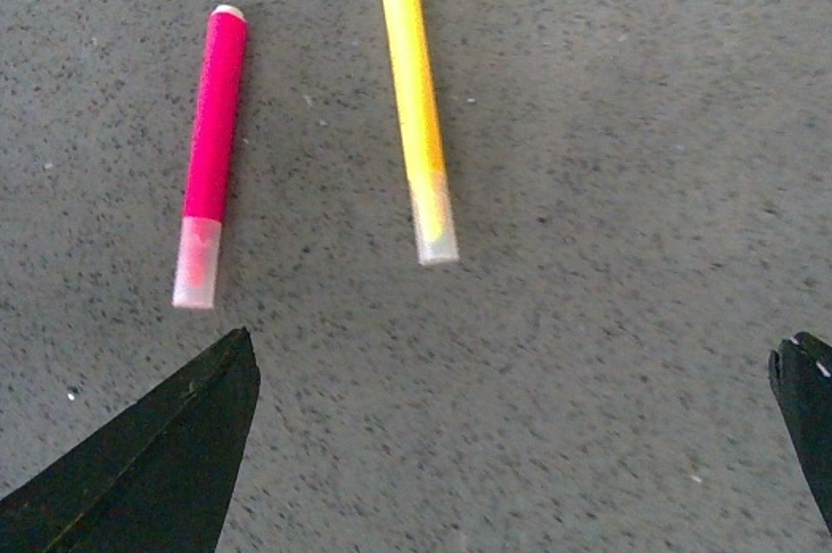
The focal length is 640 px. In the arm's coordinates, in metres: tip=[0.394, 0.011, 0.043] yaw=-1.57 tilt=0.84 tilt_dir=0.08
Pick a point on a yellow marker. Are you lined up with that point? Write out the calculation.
Yellow marker: at (401, 2)
Going straight down, the gripper lands at: (503, 386)
Error right in the picture ≈ -0.042 m
Error up in the picture ≈ 0.159 m
Picture right, in the arm's axes = (cos(yaw), sin(yaw)) = (cos(-1.57), sin(-1.57)) = (0.001, -1.000)
Picture up, in the arm's axes = (-sin(yaw), cos(yaw)) = (1.000, 0.001)
Move = error right × picture right + error up × picture up = -0.042 × (0.001, -1.000) + 0.159 × (1.000, 0.001) = (0.159, 0.042) m
New position = tip + move = (0.394, 0.011) + (0.159, 0.042) = (0.553, 0.053) m
Length of the move = √(0.159² + 0.042²) = 0.164 m
Lined up (within 0.02 m)? 0.164 ≥ 0.02, so no
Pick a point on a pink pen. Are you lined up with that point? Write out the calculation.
Pink pen: at (228, 27)
Going straight down, the gripper lands at: (503, 386)
Error right in the picture ≈ -0.118 m
Error up in the picture ≈ 0.148 m
Picture right, in the arm's axes = (cos(yaw), sin(yaw)) = (cos(-1.57), sin(-1.57)) = (0.001, -1.000)
Picture up, in the arm's axes = (-sin(yaw), cos(yaw)) = (1.000, 0.001)
Move = error right × picture right + error up × picture up = -0.118 × (0.001, -1.000) + 0.148 × (1.000, 0.001) = (0.148, 0.118) m
New position = tip + move = (0.394, 0.011) + (0.148, 0.118) = (0.542, 0.129) m
Length of the move = √(0.148² + 0.118²) = 0.189 m
Lined up (within 0.02 m)? 0.189 ≥ 0.02, so no
